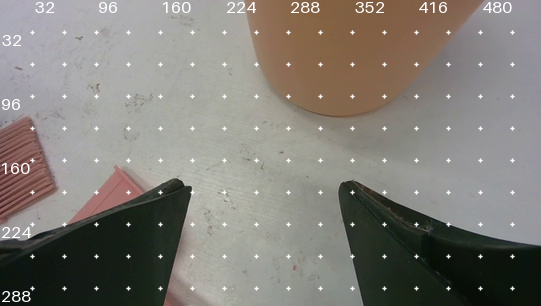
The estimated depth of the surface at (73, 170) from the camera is 13.3 in.
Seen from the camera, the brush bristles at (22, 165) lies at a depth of 13.4 in.
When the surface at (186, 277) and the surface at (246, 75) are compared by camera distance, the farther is the surface at (246, 75).
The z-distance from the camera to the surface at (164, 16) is 16.3 in.
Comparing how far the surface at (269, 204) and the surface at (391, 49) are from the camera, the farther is the surface at (269, 204).
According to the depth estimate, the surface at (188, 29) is 15.9 in from the camera.
